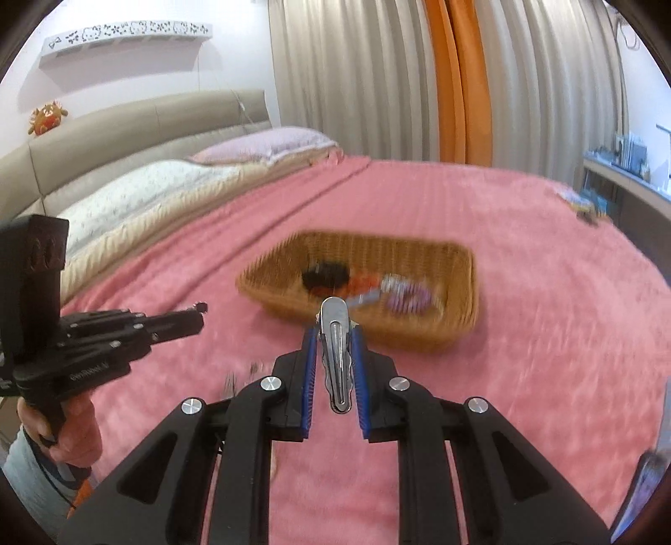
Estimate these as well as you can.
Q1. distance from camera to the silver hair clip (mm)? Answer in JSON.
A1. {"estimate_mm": 119}

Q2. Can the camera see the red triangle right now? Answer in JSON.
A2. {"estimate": false}

